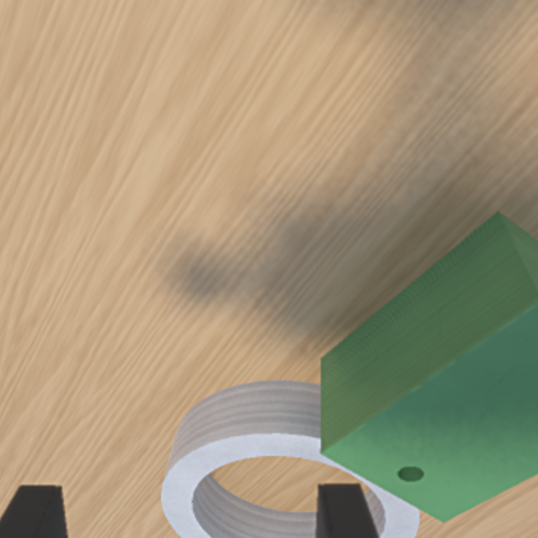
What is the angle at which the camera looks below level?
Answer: 52°
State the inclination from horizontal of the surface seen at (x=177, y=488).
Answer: 0°
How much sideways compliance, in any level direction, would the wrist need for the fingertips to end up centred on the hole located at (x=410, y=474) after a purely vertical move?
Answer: 7.7 centimeters
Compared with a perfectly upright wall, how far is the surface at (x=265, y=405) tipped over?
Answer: 0°
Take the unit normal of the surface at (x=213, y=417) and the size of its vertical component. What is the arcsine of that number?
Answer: 0°
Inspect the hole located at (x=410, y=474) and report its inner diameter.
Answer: 0.8 centimeters
